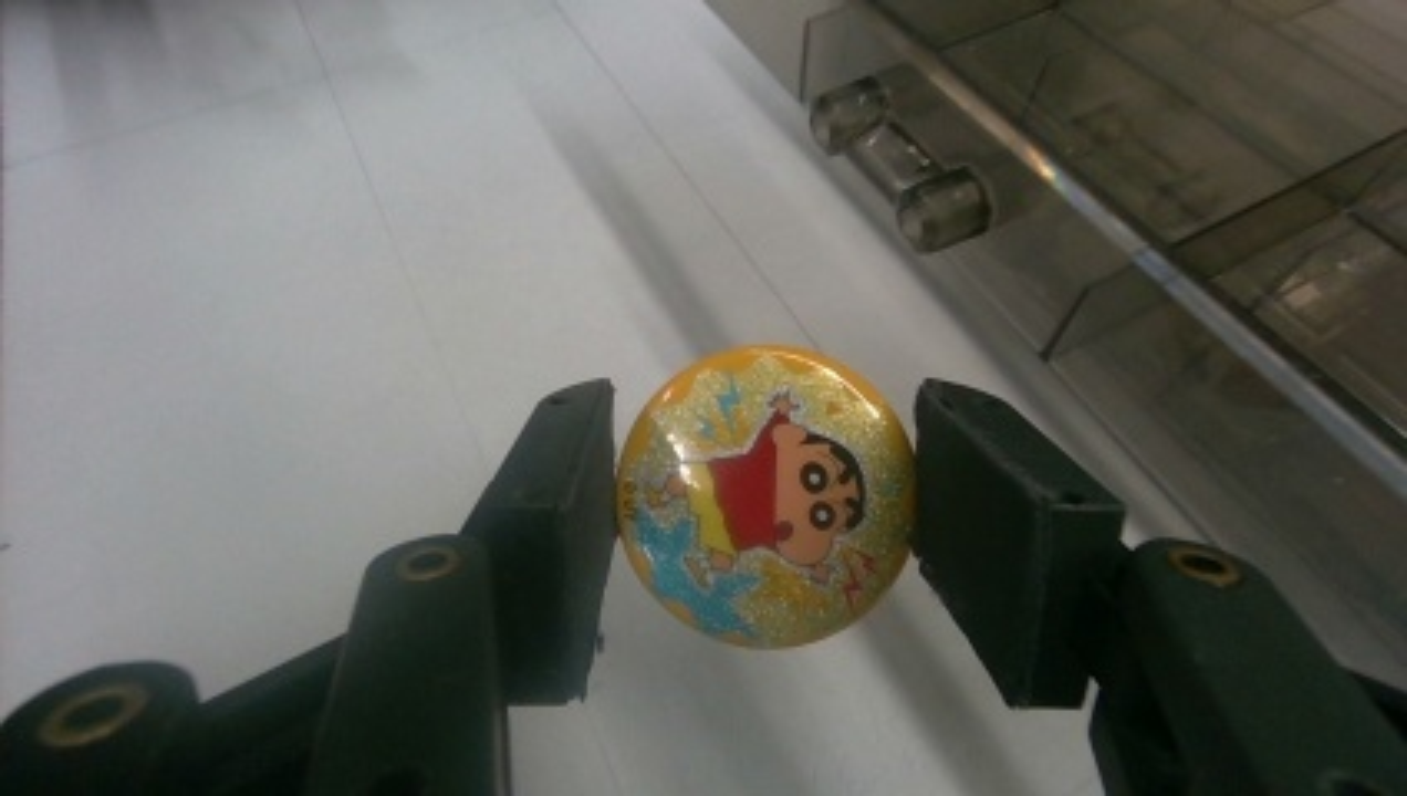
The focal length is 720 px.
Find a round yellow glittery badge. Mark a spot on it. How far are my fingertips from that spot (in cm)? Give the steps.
Where the fingertips would meet: pixel (759, 439), depth ≈ 11.2 cm
Round yellow glittery badge: pixel (764, 479), depth ≈ 8.6 cm
Forward = object depth - fingertip depth = 8.6 - 11.2 = -2.6 cm
Right of the fingertips ≈ -0.1 cm
Down from the fingertips ≈ 0.3 cm
Total distance = sqrt(forward^2 + right^2 + down^2) = sqrt((-2.6)^2 + (-0.1)^2 + 0.3^2) = 2.6 cm
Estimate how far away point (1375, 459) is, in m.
0.07
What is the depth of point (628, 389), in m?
0.19
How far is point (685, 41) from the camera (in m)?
0.27
